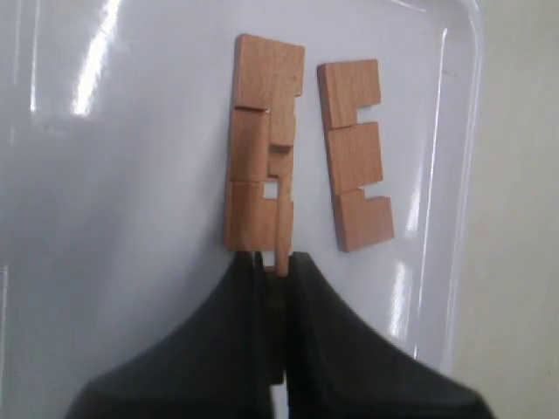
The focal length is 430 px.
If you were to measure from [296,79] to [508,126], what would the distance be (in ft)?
0.395

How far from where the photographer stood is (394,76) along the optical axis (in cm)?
17.8

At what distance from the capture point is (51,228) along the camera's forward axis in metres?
0.129

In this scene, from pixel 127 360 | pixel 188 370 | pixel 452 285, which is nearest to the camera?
pixel 188 370

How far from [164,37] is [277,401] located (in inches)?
5.45

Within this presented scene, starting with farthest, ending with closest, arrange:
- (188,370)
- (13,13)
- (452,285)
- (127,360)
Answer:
1. (452,285)
2. (127,360)
3. (13,13)
4. (188,370)

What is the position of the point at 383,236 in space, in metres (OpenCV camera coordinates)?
(0.043, 0.019, 0.178)

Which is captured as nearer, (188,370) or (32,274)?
(188,370)

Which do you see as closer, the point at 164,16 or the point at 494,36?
the point at 164,16

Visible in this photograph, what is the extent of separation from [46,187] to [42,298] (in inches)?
1.31

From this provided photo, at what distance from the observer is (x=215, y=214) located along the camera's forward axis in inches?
5.90

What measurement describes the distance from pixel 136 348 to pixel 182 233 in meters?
0.040

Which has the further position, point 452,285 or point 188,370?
point 452,285

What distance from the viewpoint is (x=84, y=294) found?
13.4 centimetres

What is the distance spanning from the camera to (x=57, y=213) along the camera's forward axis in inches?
5.08

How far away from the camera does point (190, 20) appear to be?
0.465 feet

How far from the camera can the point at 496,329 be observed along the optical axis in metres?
0.220

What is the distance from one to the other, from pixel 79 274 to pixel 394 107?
0.133 m

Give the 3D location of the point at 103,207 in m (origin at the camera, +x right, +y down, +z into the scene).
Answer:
(-0.054, 0.005, 0.134)

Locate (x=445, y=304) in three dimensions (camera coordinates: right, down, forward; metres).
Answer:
(0.078, 0.053, 0.201)

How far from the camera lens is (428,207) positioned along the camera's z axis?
19.2 cm

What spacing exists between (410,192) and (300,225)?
5.6 cm

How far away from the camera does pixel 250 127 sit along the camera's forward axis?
0.487 ft
